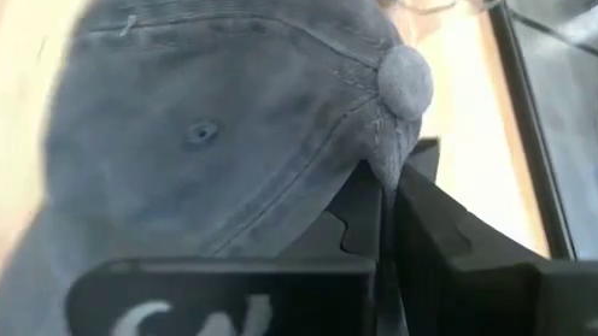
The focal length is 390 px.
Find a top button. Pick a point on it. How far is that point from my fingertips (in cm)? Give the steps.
Where the fingertips would meet: pixel (376, 187), depth ≈ 10.9 cm
Top button: pixel (406, 83), depth ≈ 9.7 cm
Ahead = object depth - fingertip depth = 9.7 - 10.9 = -1.2 cm
Right of the fingertips ≈ 0.6 cm
Down from the fingertips ≈ -2.8 cm
Straight-line distance = √(ahead² + right² + down²) = √((-1.2)² + 0.6² + (-2.8)²) = 3.1 cm
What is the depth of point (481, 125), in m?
0.41
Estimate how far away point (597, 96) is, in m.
2.90
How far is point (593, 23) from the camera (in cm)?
339.2
